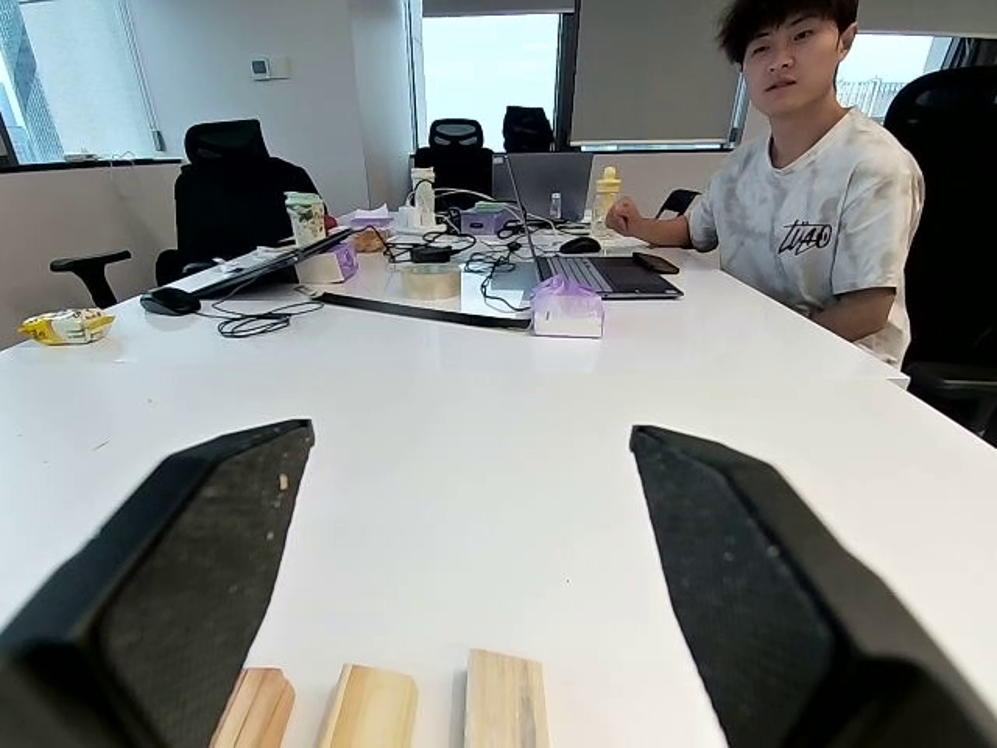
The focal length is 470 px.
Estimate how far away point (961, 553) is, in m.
0.298
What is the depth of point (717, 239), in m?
1.070
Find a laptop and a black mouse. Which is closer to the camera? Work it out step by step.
Laptop: at (614, 279), depth ≈ 86.7 cm
Black mouse: at (172, 303), depth ≈ 75.5 cm
Compare the depths: 75.5 < 86.7
Closer: black mouse
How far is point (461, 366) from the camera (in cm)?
56.3
